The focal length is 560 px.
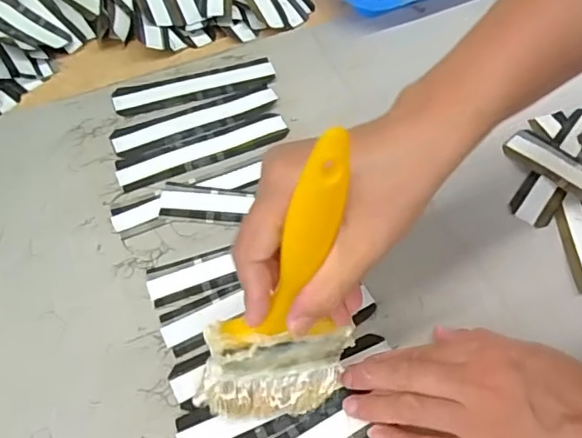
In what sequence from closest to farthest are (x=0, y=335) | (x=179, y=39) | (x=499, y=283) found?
(x=0, y=335)
(x=499, y=283)
(x=179, y=39)

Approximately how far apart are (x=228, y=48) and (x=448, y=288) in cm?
29.0

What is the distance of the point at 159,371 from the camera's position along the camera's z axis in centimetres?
35.9

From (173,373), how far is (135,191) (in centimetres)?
14.6

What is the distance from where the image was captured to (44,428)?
33.8 cm

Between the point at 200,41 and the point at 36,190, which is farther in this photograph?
the point at 200,41

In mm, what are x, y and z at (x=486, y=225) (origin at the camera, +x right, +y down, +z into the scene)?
(147, 5, 425)

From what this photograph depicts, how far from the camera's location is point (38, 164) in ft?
1.452

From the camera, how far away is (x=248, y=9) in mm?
531

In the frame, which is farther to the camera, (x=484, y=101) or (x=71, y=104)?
(x=71, y=104)

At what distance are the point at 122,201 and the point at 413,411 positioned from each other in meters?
0.254

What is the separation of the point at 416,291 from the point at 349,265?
14.8 centimetres

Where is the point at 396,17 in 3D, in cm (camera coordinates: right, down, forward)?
(10.4, -19.8, 54.7)

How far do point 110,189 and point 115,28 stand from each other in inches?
6.56

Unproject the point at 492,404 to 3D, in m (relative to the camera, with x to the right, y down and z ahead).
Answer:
(0.108, 0.099, 0.305)

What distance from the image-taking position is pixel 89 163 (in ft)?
1.464

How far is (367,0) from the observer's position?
52.4cm

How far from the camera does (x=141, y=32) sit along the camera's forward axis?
0.511 metres

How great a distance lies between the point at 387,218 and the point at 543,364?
0.133 m

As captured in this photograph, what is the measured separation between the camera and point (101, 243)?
408 mm

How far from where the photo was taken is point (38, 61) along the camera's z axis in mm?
491

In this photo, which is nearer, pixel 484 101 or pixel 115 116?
pixel 484 101

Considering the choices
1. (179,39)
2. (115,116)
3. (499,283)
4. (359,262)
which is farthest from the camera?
(179,39)
